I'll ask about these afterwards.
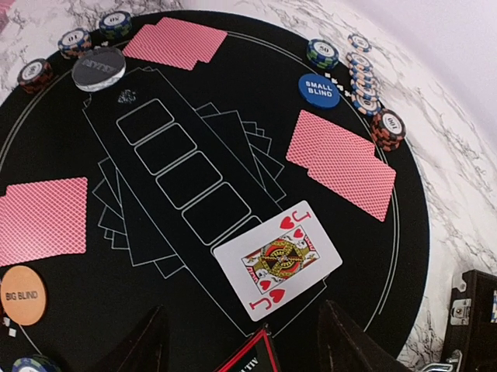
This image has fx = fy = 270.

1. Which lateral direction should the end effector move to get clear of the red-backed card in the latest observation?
right
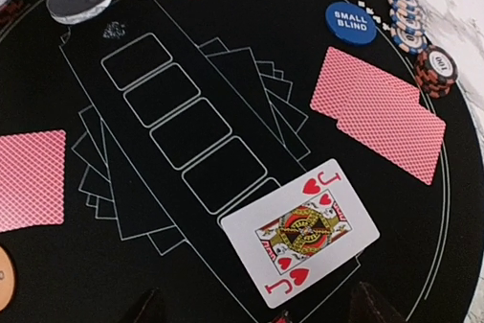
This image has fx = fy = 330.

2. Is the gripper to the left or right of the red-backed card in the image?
right
